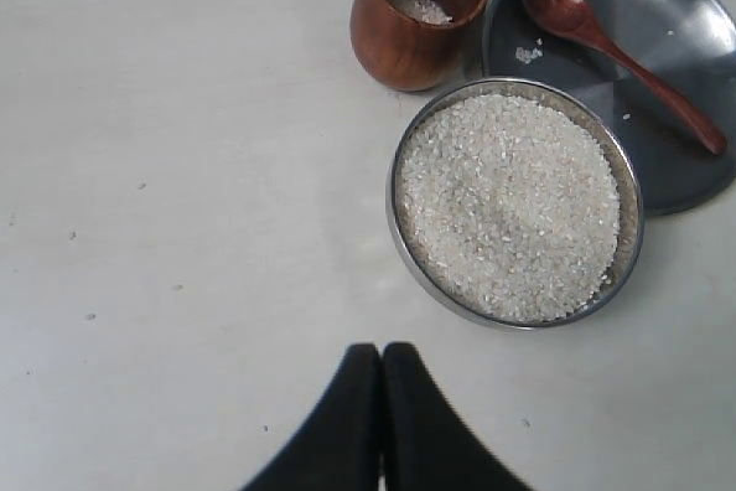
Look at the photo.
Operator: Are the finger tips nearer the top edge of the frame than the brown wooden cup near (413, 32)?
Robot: No.
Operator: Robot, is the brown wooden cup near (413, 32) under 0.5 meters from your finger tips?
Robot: Yes.
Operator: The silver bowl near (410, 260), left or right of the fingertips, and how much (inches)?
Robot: Something like 0.6 inches right.
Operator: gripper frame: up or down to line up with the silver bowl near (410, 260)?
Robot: In the gripper's frame, the vertical direction toward the silver bowl near (410, 260) is down.
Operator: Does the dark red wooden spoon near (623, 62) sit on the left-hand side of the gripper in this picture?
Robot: No.
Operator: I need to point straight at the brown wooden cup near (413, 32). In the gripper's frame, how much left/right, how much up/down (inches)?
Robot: The in-plane displacement from the gripper axis to the brown wooden cup near (413, 32) amounts to 0.8 inches right and 2.2 inches up.
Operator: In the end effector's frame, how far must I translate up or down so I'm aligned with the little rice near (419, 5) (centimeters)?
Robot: In the end effector's frame, the vertical correction needed to align with the little rice near (419, 5) is 6.8 centimeters up.
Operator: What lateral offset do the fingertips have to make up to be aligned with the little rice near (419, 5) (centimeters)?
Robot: Estimate: 2.7 centimeters right.
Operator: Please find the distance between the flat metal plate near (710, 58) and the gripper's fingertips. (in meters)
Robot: Estimated at 0.426 meters.
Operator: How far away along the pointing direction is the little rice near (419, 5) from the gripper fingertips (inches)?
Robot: Around 12.1 inches forward.
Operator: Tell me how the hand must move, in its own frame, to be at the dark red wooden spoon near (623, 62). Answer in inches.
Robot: You'd move 6.6 inches right, 1.2 inches up and 13.0 inches forward.
